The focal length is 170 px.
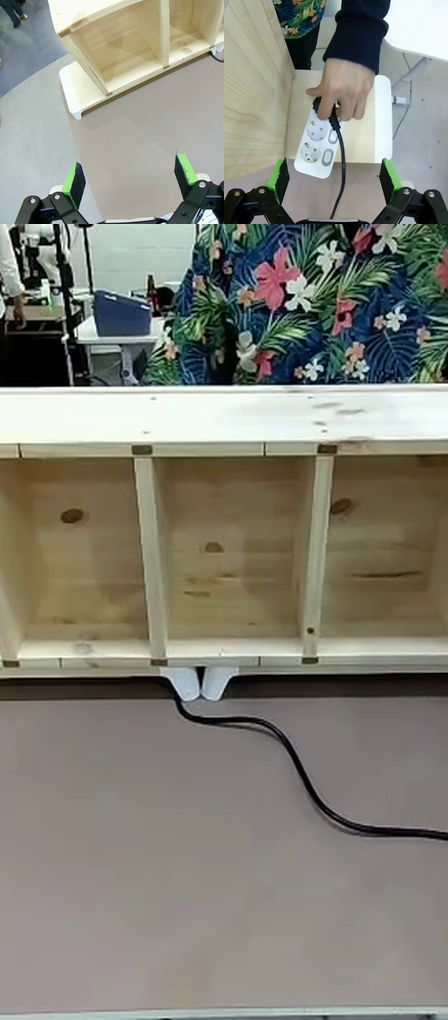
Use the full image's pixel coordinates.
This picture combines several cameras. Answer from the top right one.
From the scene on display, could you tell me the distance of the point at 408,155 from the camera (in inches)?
51.17

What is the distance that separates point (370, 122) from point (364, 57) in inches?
6.33

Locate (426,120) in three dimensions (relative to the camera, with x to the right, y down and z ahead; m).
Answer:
(0.820, 0.073, 1.380)

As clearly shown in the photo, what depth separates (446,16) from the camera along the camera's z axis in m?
0.559

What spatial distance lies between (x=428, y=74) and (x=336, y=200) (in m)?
1.563

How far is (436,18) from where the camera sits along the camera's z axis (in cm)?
54.4

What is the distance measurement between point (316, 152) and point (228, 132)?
196 millimetres

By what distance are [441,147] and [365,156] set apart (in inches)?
54.12

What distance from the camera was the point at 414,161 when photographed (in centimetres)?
129.2

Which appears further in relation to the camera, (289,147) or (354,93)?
(289,147)

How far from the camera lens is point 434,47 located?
0.501 m

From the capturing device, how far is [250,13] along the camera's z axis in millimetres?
124

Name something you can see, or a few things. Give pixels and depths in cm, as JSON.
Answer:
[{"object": "black plug", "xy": [333, 120], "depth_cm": 28.2}]

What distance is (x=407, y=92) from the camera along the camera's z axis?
1420 millimetres

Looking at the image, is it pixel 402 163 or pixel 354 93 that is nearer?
pixel 354 93

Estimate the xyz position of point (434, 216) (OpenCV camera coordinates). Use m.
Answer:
(0.053, 0.053, 0.065)

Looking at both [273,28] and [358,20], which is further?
[358,20]

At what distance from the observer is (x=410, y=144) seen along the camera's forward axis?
1.320 meters
